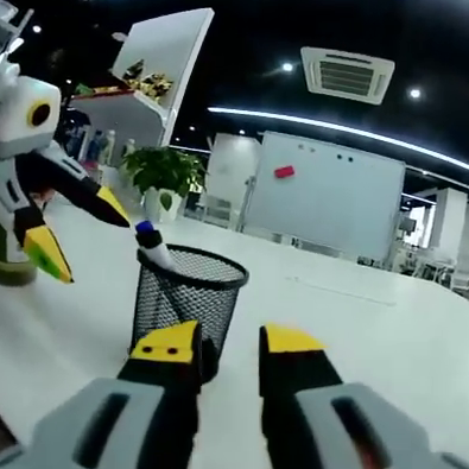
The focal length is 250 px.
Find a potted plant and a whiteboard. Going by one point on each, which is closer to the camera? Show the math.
Potted plant: pixel (164, 172), depth ≈ 94.4 cm
Whiteboard: pixel (337, 204), depth ≈ 133.9 cm
Compare the depths: 94.4 < 133.9
Closer: potted plant
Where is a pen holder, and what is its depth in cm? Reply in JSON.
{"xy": [201, 291], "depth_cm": 15.1}
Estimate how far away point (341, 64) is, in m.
2.052
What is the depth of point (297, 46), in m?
2.611
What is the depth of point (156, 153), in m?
0.957
